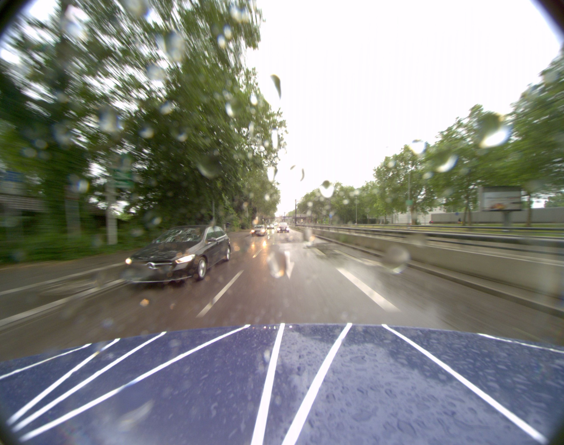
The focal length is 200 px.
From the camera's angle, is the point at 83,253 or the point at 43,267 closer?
the point at 43,267

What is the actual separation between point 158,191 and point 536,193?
1849 inches

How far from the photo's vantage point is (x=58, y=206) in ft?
26.9

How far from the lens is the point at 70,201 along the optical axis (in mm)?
7997

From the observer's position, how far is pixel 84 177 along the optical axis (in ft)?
29.6

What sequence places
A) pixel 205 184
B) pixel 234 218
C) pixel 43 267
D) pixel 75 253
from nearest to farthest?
pixel 43 267
pixel 75 253
pixel 205 184
pixel 234 218

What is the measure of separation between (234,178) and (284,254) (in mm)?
11296

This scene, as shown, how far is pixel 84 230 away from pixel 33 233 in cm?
278

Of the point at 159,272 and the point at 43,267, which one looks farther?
the point at 43,267

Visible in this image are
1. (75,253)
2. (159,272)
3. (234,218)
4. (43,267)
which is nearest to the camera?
(159,272)

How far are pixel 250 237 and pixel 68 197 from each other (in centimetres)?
1600

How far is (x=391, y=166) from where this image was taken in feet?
159

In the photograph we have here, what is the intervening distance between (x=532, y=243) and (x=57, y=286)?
18.7 m

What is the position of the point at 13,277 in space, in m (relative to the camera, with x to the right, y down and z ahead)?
(-7.97, 1.55, 5.85)

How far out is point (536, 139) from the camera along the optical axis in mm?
15413

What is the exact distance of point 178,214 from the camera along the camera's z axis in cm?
1616

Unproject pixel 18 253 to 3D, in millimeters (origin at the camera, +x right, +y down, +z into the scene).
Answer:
(-10014, 1083, 7486)

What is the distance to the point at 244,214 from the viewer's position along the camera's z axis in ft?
165

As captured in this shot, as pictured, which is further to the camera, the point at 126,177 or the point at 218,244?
the point at 126,177

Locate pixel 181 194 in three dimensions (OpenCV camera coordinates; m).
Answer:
(-8.44, -2.50, 16.50)

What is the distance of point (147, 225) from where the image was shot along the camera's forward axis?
13686 millimetres

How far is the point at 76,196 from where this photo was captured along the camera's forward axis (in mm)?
8530

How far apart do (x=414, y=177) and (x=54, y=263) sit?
52.2 meters
